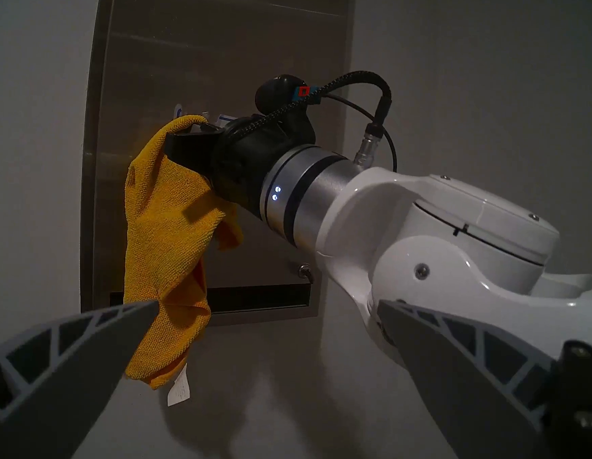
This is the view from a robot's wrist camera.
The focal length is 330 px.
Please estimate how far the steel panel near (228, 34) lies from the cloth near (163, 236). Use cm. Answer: about 25.9 cm
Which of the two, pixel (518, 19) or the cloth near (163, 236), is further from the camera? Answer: pixel (518, 19)
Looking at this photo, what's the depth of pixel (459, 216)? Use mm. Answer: about 156 mm
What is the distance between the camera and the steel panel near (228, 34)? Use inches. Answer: about 14.5 in
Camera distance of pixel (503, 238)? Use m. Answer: about 0.145 m
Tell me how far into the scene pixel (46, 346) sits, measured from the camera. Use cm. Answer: about 6.7 cm
